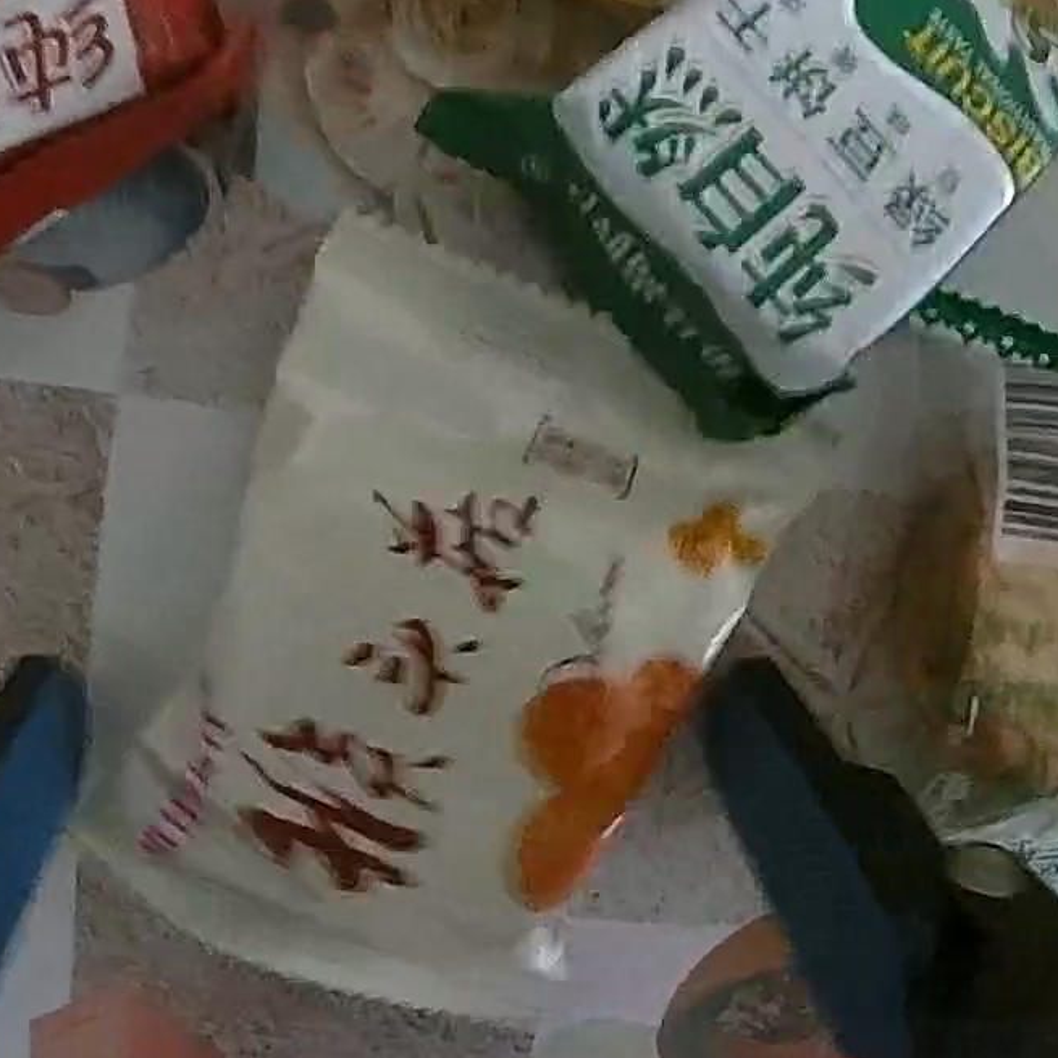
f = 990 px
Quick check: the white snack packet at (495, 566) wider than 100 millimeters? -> No.
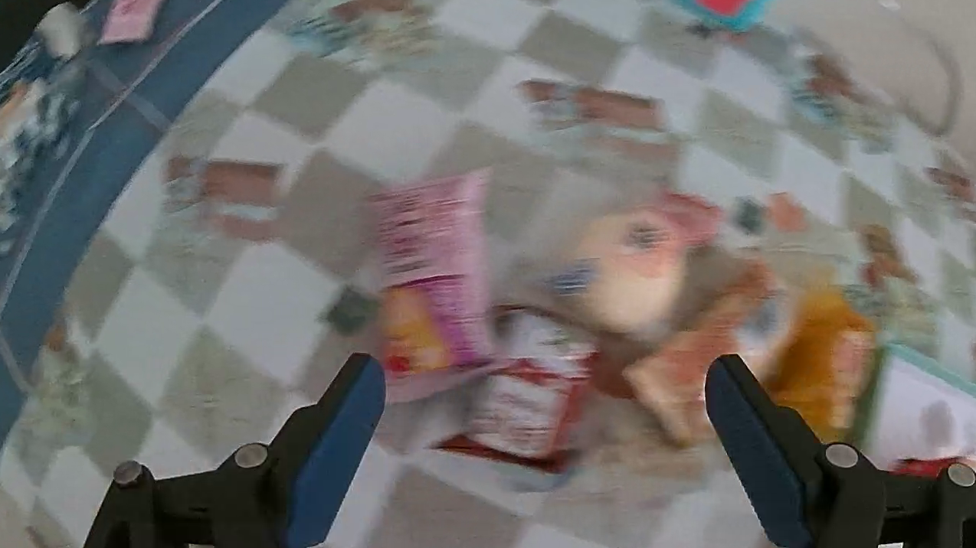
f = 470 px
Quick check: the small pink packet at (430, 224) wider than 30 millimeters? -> Yes.
